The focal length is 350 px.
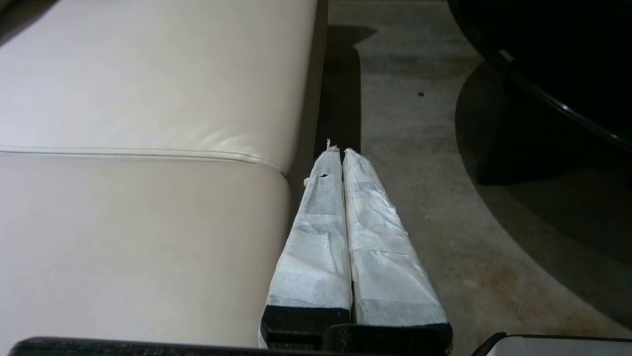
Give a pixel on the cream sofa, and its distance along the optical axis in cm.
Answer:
(127, 141), 42.5 cm

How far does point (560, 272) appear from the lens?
753 mm

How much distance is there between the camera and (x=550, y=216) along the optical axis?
2.734ft

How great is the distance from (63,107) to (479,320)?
0.821 metres

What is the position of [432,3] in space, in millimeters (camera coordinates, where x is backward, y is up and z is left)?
(-1432, 727, -482)

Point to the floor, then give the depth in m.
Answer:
(419, 141), 0.988 m

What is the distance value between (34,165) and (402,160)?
796mm

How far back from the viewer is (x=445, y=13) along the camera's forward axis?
1.376 meters

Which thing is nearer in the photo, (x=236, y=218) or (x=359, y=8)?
(x=236, y=218)

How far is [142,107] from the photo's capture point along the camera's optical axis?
45.8cm

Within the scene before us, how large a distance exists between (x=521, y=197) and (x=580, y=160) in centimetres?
22.3

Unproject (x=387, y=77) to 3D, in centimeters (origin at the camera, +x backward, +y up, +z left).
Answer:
(-116.5, 33.8, -24.1)

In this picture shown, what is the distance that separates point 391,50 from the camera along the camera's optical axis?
49.49 inches

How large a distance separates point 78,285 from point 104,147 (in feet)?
0.601

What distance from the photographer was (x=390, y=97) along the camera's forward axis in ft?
3.628

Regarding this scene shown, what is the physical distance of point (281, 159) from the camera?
41.5cm

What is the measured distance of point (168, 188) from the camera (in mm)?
378
